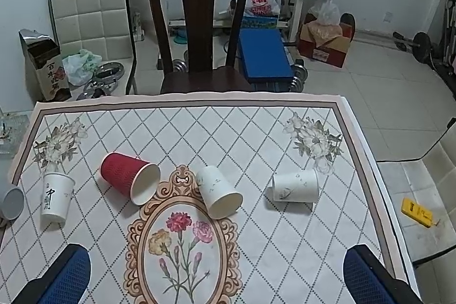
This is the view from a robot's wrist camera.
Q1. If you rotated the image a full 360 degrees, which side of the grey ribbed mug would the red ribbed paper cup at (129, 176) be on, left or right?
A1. right

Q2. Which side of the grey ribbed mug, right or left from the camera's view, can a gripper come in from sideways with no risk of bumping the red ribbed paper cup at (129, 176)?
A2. left

